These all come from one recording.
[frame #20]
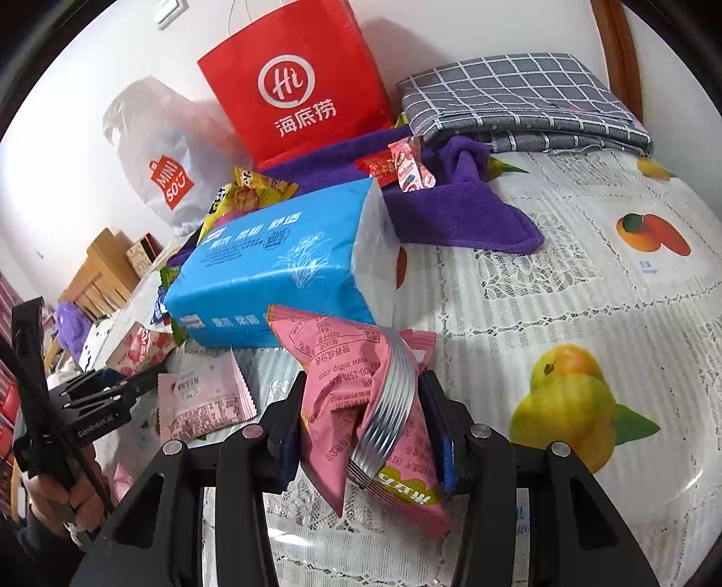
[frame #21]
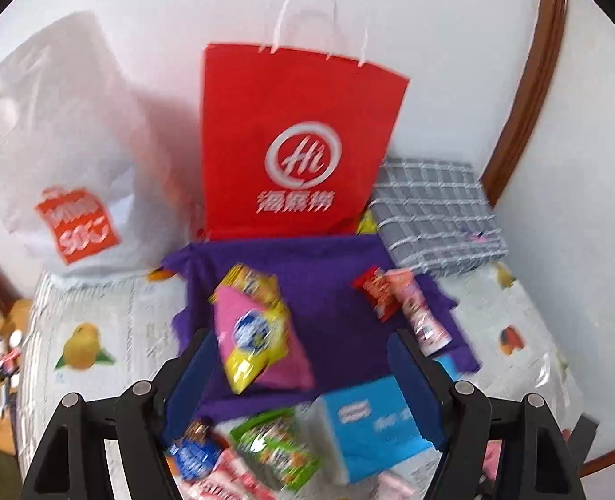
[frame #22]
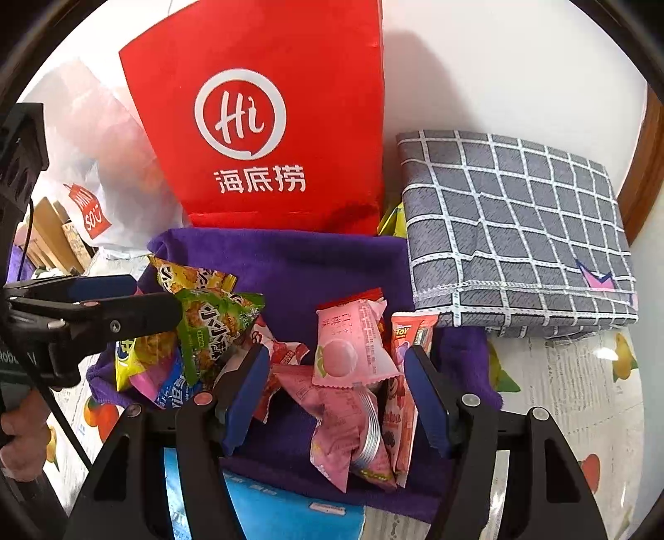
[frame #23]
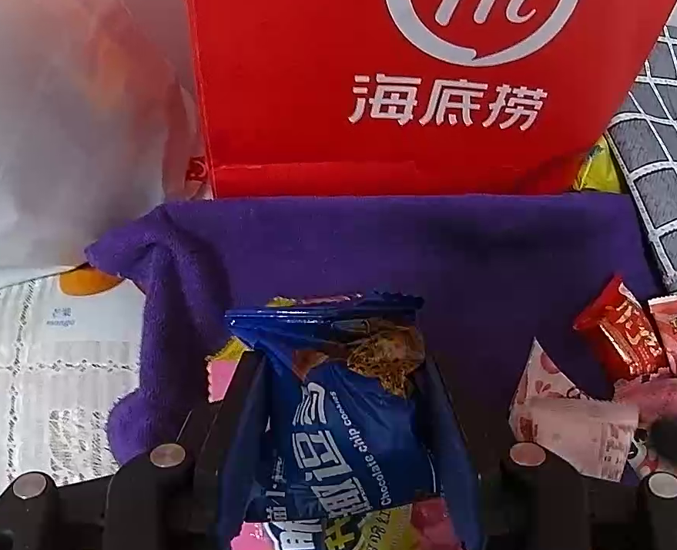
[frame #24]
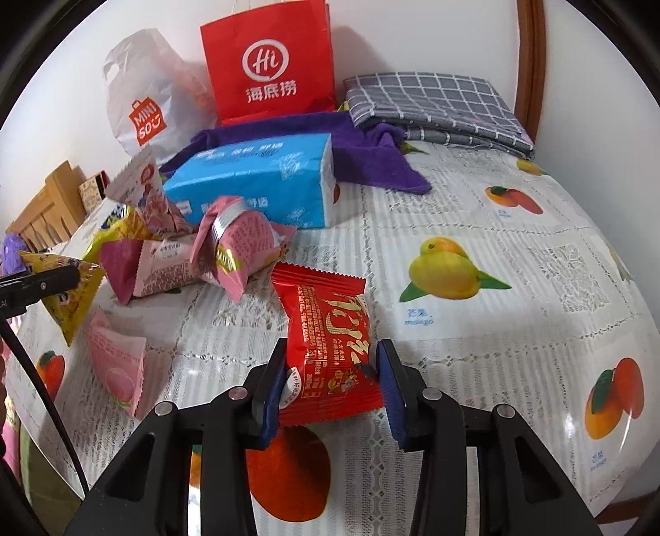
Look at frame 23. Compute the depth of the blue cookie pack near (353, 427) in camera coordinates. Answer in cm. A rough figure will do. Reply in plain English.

The blue cookie pack near (353, 427) has a depth from the camera of 10 centimeters.

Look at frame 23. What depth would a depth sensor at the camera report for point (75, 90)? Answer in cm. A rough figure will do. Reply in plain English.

The camera sees point (75, 90) at a depth of 16 centimeters.

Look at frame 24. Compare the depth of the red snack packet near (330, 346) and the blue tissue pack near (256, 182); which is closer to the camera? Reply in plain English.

Of the red snack packet near (330, 346) and the blue tissue pack near (256, 182), nearest the camera position is the red snack packet.

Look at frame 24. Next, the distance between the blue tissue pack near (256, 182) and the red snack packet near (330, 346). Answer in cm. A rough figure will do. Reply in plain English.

From the blue tissue pack near (256, 182) to the red snack packet near (330, 346) it is 14 centimeters.

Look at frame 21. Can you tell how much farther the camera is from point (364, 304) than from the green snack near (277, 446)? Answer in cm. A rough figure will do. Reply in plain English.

The depth gap between the green snack near (277, 446) and the farther point (364, 304) is 18 centimeters.

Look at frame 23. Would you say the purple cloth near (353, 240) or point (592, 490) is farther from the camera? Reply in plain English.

Of the purple cloth near (353, 240) and point (592, 490), the one sitting further away is the purple cloth near (353, 240).

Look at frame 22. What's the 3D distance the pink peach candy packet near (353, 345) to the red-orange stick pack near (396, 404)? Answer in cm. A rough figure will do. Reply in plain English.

Going straight from the pink peach candy packet near (353, 345) to the red-orange stick pack near (396, 404) covers 5 centimeters.

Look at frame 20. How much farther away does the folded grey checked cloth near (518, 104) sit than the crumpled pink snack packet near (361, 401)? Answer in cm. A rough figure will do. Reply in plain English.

The additional distance from the camera to the folded grey checked cloth near (518, 104), beyond the crumpled pink snack packet near (361, 401), is 15 centimeters.

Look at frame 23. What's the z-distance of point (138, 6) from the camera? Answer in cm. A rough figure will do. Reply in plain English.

From the lens, point (138, 6) is about 24 centimeters away.

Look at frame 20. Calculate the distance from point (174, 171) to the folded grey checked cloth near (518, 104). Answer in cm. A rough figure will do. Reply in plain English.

Point (174, 171) and the folded grey checked cloth near (518, 104) are 53 centimeters apart.

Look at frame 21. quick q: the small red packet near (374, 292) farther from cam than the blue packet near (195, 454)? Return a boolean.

True

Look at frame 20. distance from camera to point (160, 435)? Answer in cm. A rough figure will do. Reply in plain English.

Point (160, 435) sits 15 centimeters from the camera.

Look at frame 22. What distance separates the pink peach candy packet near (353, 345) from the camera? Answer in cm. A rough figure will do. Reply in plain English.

The z-distance from the camera to the pink peach candy packet near (353, 345) is 16 centimeters.

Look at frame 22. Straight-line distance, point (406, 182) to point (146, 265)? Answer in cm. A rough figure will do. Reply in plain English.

The straight-line distance between point (406, 182) and point (146, 265) is 35 centimeters.

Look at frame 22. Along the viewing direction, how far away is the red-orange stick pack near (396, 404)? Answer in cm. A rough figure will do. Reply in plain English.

Judging by eye, the red-orange stick pack near (396, 404) is 15 centimeters from the camera.

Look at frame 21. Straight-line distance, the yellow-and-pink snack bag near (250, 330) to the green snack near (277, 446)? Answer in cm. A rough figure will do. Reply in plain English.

distance from the yellow-and-pink snack bag near (250, 330) to the green snack near (277, 446) is roughly 11 centimeters

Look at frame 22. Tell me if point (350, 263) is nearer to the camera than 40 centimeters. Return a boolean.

True

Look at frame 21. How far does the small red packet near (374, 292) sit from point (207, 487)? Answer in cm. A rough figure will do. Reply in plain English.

Measured point to point, point (207, 487) and the small red packet near (374, 292) are 30 centimeters apart.

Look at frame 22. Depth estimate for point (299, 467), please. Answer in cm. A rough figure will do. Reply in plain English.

Looking through the camera, point (299, 467) is about 14 centimeters away.

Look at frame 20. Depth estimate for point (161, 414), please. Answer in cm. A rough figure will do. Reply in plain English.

Relative to the camera, point (161, 414) sits at a depth of 15 centimeters.

